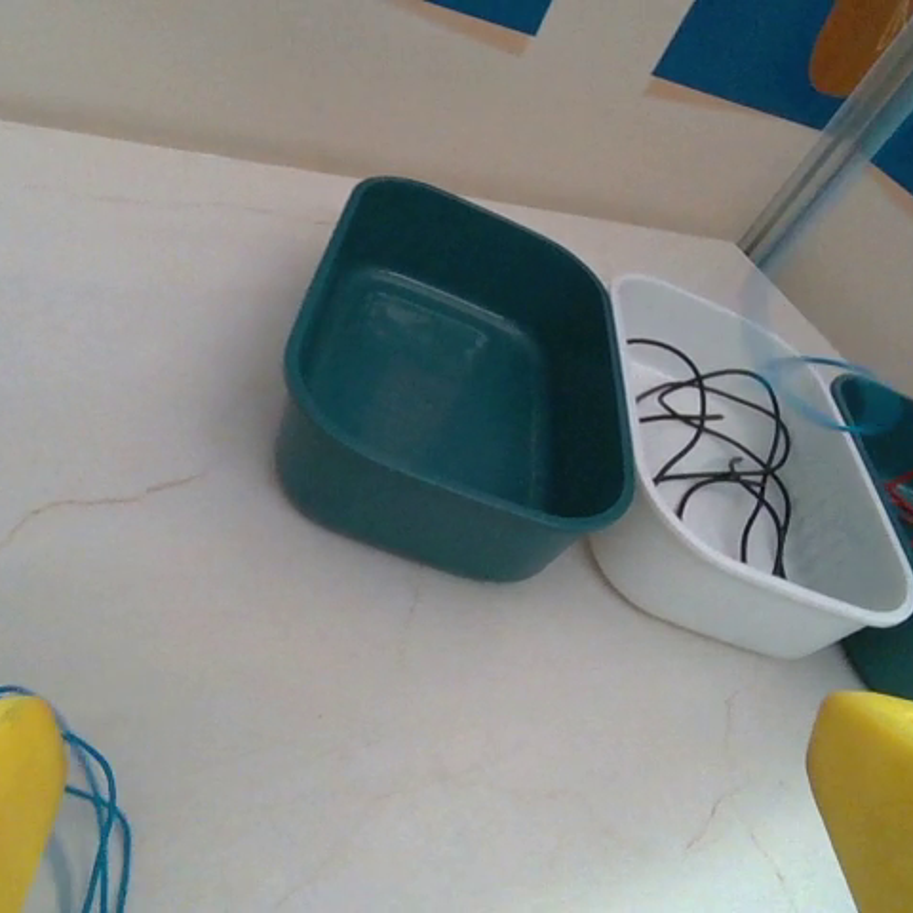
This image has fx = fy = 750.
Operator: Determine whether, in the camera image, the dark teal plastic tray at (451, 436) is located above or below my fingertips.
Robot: above
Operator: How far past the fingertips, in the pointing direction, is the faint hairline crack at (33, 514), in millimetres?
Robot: 175
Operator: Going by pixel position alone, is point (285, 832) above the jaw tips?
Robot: no
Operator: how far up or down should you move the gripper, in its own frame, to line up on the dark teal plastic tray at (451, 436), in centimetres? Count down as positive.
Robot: +9.4
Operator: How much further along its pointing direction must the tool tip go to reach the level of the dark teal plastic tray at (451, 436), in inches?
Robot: 11.8
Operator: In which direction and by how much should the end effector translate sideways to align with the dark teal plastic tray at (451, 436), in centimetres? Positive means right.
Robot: +1.3
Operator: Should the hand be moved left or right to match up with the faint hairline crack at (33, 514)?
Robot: left
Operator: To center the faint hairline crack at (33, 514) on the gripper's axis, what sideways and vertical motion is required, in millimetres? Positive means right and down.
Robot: (-151, +71)
